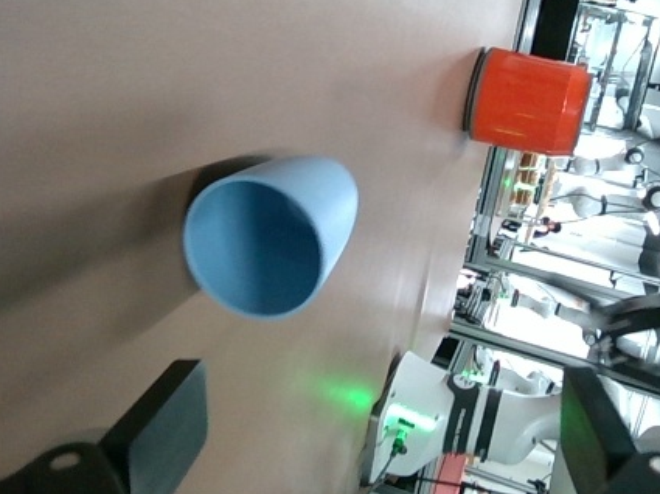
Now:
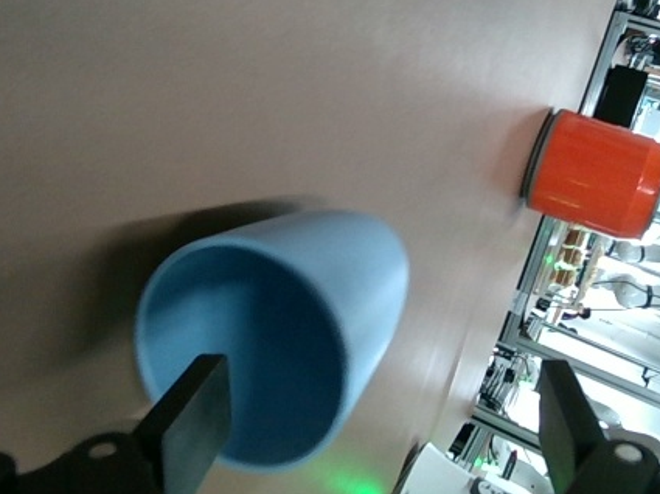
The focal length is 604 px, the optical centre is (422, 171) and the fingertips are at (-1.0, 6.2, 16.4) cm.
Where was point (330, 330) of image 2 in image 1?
[315, 238]
